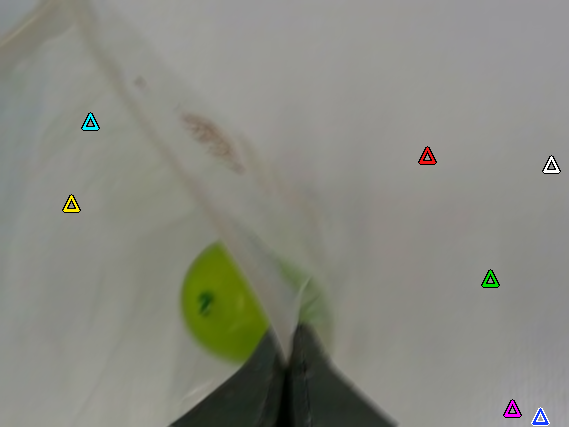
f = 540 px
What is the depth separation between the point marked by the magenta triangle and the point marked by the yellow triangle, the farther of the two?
11.1 cm

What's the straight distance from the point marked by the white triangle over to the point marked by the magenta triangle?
15.9 cm

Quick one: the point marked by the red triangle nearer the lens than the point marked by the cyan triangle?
yes

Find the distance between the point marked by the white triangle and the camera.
34.8 cm

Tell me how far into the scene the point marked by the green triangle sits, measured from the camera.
33.3 cm

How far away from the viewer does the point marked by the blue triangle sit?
30.1 cm

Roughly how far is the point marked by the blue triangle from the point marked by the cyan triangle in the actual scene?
38.3 cm

